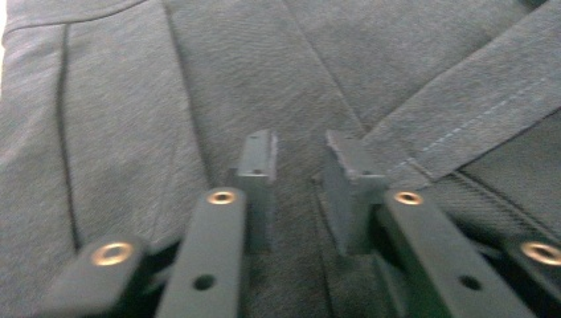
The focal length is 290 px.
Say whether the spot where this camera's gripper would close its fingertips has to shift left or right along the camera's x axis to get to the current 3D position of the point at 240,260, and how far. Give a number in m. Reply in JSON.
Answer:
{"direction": "left", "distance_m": 0.018}

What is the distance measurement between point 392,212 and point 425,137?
54 mm

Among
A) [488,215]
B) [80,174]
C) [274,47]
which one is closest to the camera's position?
[488,215]

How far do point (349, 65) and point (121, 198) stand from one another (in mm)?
117

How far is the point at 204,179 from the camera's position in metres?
0.109

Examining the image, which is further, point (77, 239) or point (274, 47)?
point (274, 47)

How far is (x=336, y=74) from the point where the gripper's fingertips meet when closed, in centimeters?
5.4

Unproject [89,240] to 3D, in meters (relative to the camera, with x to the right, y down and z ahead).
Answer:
(-0.070, 0.030, 0.105)

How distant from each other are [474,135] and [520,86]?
0.038 metres

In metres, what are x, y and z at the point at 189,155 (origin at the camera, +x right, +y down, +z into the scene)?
(-0.037, -0.001, 0.116)

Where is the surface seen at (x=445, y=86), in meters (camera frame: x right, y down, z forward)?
(0.071, -0.031, 0.123)

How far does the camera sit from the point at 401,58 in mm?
139

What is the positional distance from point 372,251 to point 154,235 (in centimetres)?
7.5

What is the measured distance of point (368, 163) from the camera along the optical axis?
0.276 feet

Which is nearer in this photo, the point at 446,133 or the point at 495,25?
the point at 446,133

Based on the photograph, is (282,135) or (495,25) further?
(495,25)

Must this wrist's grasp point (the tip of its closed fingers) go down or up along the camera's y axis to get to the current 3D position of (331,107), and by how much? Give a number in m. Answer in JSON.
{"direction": "up", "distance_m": 0.024}

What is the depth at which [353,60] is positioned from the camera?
14.1 cm

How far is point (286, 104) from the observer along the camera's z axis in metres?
0.129

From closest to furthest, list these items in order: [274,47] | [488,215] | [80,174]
[488,215] < [80,174] < [274,47]

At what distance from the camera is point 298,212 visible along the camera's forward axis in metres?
0.103

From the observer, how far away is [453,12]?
14.9 centimetres

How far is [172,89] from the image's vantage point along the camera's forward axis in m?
0.137

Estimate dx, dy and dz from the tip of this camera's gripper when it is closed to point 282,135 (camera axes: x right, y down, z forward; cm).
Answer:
(-0.9, -1.2, 0.8)

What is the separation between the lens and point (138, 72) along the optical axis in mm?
144
